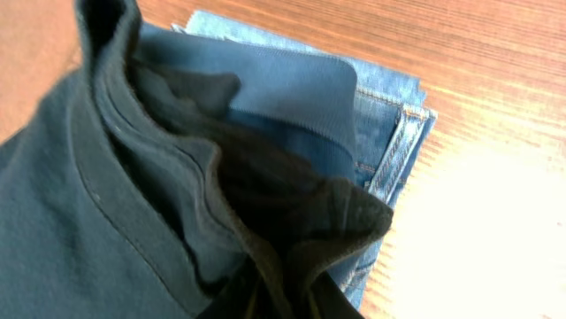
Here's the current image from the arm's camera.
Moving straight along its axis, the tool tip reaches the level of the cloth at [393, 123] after 5.5 cm.
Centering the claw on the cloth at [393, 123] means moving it 5.1 cm to the right and 2.9 cm up.
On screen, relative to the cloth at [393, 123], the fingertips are lower.
